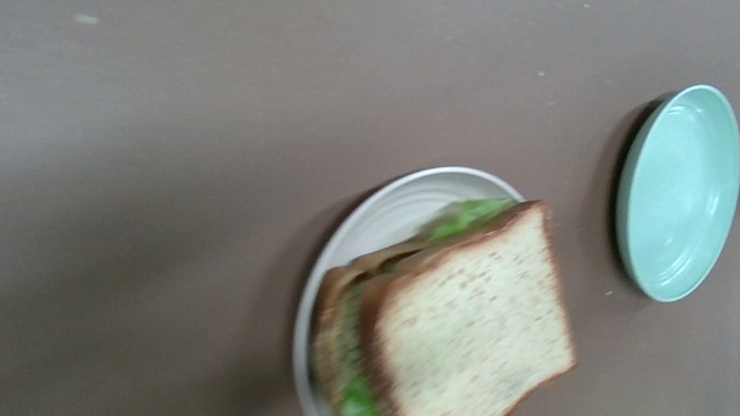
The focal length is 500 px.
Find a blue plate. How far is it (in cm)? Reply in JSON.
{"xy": [681, 171], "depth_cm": 49.3}
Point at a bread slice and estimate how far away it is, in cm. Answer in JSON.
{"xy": [464, 329], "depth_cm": 27.6}
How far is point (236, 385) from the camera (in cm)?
27.4
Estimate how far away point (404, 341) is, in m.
0.256
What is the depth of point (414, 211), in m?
0.314
